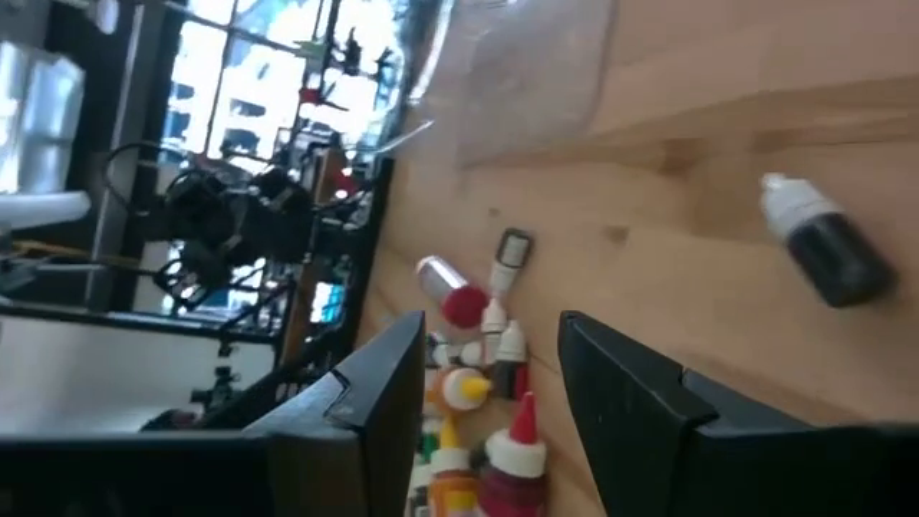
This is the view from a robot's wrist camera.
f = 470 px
- A sideways reach starts at the white cap at pixel (793, 201) and ends at the red bottle at pixel (511, 480). Which image direction is that, right or left? Return JSON.
- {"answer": "left"}
- If a background remover erased everything farther away than the nearer of the dark food coloring bottle at pixel (840, 263) and the red bottle at pixel (511, 480), would the dark food coloring bottle at pixel (840, 263) survive? Return JSON.
- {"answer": "yes"}
- If one sentence says the dark food coloring bottle at pixel (840, 263) is not left of centre and another says the dark food coloring bottle at pixel (840, 263) is not right of centre, which sentence is correct, the second or the first? Return JSON.
- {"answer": "the first"}
- From the camera's view, which side of the gripper, left or right, is the same side the dark food coloring bottle at pixel (840, 263) is on? Return JSON.
- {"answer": "right"}
- After a left-right flip of the picture, where would the white cap at pixel (793, 201) sit relative to the red bottle at pixel (511, 480): right or left? Return JSON.
- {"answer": "left"}
- To crop the red bottle at pixel (511, 480) out of the photo while keeping the dark food coloring bottle at pixel (840, 263), which edge should you trim from: bottom or top? Return JSON.
- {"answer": "bottom"}
